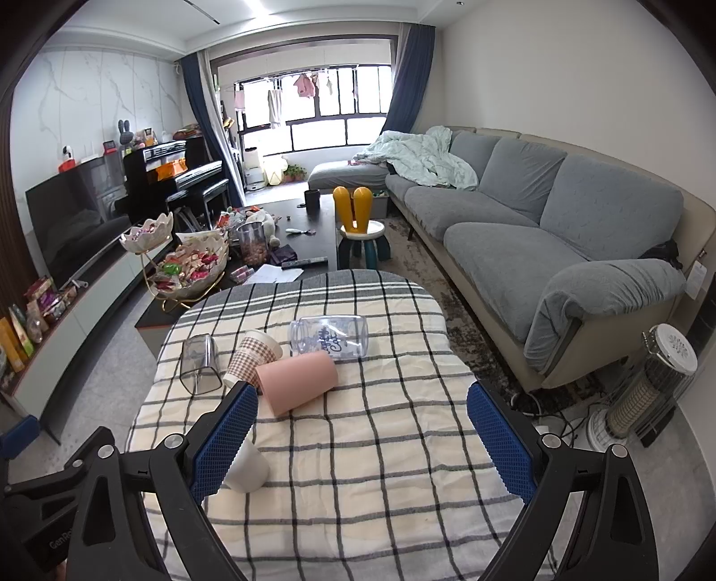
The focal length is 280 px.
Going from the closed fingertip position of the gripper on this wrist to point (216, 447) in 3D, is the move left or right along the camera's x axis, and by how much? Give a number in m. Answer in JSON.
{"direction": "left", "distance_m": 0.049}

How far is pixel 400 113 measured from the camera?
2676 millimetres

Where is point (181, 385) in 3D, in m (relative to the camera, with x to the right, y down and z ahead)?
(-0.319, 0.138, 0.399)

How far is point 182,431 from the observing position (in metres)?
0.328

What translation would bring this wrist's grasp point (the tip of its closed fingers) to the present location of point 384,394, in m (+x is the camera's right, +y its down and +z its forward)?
(0.031, 0.091, 0.261)

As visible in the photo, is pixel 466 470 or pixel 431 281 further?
pixel 431 281

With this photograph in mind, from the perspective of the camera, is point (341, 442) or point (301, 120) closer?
point (341, 442)

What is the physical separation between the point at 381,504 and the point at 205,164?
3.238 m

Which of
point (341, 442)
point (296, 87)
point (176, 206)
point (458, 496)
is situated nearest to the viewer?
point (458, 496)

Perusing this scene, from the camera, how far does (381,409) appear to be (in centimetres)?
36.8

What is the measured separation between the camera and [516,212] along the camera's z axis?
137.1 cm

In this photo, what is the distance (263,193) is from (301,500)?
4.219m

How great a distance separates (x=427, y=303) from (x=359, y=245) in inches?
43.37

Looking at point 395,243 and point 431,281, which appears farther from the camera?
point 395,243

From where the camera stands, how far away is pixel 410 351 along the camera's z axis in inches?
17.98

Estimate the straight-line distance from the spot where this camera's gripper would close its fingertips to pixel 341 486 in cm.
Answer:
23.4

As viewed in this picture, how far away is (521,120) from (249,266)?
7.047 ft

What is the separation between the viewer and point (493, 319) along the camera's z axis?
89.3 centimetres

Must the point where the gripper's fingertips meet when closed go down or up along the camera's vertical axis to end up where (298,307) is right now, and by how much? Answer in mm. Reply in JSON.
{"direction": "up", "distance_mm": 37}

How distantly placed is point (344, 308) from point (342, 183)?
7.090 feet

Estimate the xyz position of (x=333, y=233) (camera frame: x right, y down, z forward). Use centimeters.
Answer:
(-12.2, -31.7, 113.6)

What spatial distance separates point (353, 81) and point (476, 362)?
4.603 m

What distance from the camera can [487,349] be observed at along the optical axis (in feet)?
3.578

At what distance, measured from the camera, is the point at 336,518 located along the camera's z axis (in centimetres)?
24.6

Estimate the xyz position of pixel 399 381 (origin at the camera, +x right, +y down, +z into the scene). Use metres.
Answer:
(0.057, 0.113, 0.406)

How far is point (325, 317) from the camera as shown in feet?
1.409

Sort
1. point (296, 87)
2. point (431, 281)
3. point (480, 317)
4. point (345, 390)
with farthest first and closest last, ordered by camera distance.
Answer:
1. point (296, 87)
2. point (431, 281)
3. point (480, 317)
4. point (345, 390)
